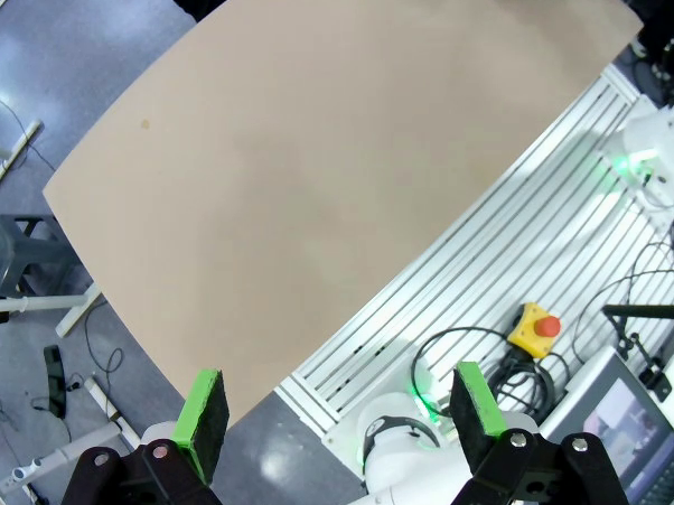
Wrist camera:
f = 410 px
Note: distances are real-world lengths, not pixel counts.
range the spot at (657, 103) to the spot at (252, 395): 2.146 meters
the spot at (354, 236) camera range: 0.615 meters
measured depth of the spot at (83, 392): 1.538 meters
the spot at (83, 392)–the spot at (346, 231) distance: 1.642 meters
the spot at (346, 231) distance from lens: 0.616 meters
depth reading for the spot at (298, 456): 1.451 meters
the spot at (252, 395) z-depth: 0.606 meters
lens-to-spot at (657, 103) distance: 1.457 meters
